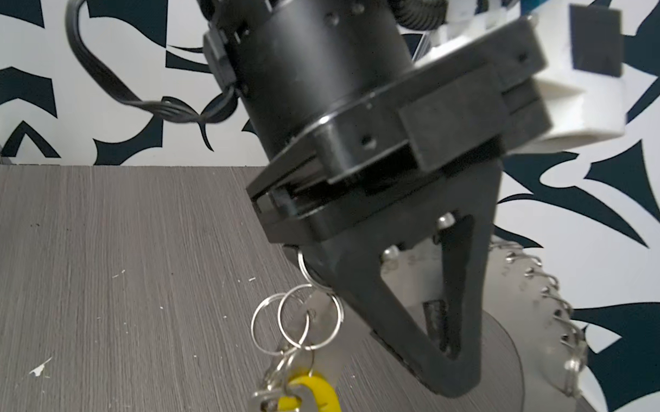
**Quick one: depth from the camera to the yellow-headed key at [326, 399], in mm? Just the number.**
130

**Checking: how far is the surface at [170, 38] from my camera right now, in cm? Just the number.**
53.8

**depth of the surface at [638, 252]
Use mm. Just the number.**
509

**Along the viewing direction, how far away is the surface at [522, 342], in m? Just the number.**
0.168

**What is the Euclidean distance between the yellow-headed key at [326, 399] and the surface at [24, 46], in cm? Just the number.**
59.8

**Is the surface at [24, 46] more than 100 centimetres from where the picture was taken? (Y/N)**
N

